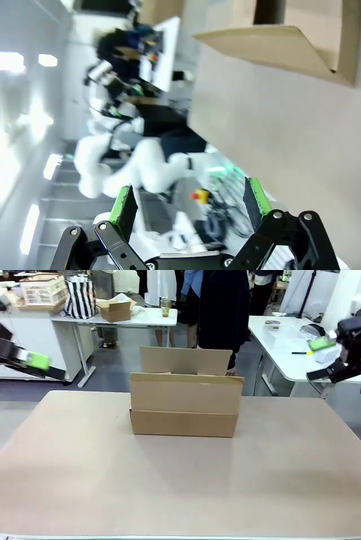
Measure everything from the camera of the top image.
Need depth of the box seen at 293,39 from the camera. Answer in m. -> That's 0.24 metres.
Need depth of the surface at 309,44 from the camera. Answer in m. -> That's 0.22 metres.
Need depth of the surface at 240,159 from the camera. Answer in m. -> That's 0.65 metres.
